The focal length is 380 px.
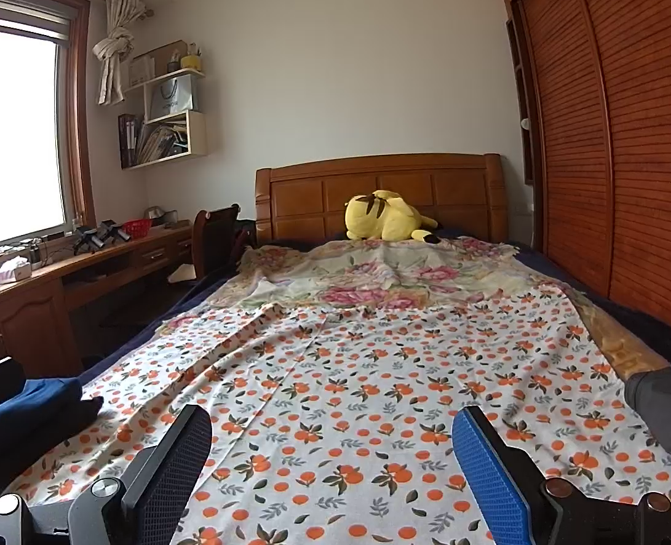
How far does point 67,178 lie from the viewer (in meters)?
1.78

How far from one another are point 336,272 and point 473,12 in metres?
1.97

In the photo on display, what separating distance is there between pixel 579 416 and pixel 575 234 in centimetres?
89.9

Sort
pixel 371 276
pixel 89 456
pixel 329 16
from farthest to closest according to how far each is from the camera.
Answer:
pixel 329 16, pixel 371 276, pixel 89 456

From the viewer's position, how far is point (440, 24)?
1.85m

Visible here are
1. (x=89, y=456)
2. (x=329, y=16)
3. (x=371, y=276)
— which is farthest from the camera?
(x=329, y=16)

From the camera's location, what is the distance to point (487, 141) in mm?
1950

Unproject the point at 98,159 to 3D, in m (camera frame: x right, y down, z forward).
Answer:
(-1.498, -0.763, 1.996)

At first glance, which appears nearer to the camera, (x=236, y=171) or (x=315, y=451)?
(x=315, y=451)

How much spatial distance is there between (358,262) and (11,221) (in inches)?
71.48

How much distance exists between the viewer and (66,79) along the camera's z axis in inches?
65.46

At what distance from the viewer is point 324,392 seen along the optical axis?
0.35 metres

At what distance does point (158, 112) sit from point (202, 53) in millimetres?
477

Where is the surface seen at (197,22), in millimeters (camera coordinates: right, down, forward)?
(-906, -1713, 2023)

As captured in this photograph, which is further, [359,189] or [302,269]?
[359,189]

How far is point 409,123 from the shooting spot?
6.573 feet

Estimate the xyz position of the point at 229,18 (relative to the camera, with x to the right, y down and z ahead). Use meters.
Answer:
(-0.674, -1.681, 2.004)

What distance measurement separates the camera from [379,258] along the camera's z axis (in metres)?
1.09

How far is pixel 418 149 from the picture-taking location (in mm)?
2024

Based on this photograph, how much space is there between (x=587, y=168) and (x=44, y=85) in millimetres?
2604

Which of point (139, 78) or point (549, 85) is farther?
point (139, 78)

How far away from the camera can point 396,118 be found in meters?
2.01

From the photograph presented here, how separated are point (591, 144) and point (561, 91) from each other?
0.25 meters
